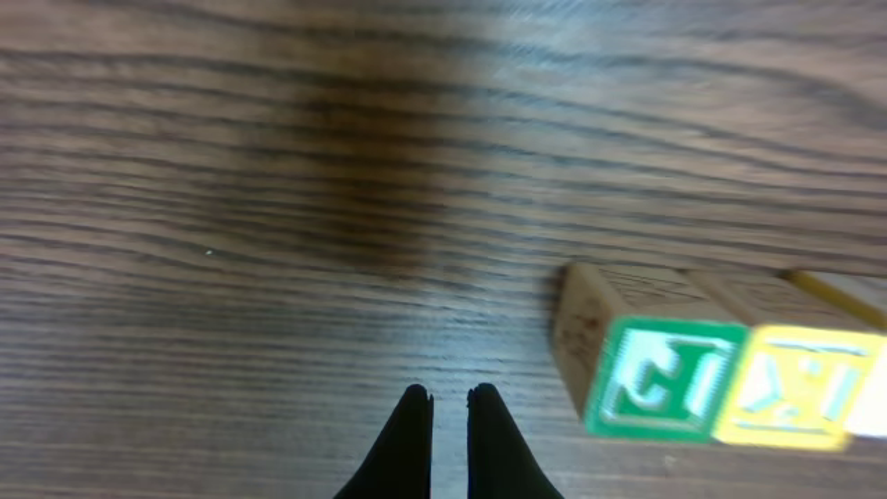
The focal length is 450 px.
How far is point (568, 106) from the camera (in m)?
0.10
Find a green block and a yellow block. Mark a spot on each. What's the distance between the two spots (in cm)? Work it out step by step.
Green block: at (667, 366), depth ≈ 9.2 cm
Yellow block: at (805, 366), depth ≈ 9.2 cm
Gap in the image plane ≈ 2.9 cm
Depth gap = 9.2 - 9.2 = 0.0 cm
Total distance = √(gap in the image plane² + depth gap²) = √(2.9² + 0.0²) = 2.9 cm
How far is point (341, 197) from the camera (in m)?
0.11
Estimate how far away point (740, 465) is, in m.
0.14
